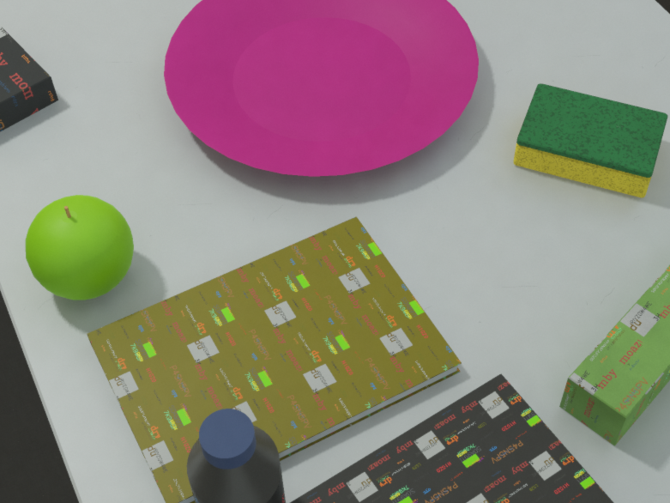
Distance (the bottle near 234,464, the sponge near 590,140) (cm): 40.6
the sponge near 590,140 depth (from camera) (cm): 82.1
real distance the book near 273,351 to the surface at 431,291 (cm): 12.7
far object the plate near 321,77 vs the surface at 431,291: plate near 321,77
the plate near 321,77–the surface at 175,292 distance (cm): 24.3
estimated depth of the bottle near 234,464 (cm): 57.3
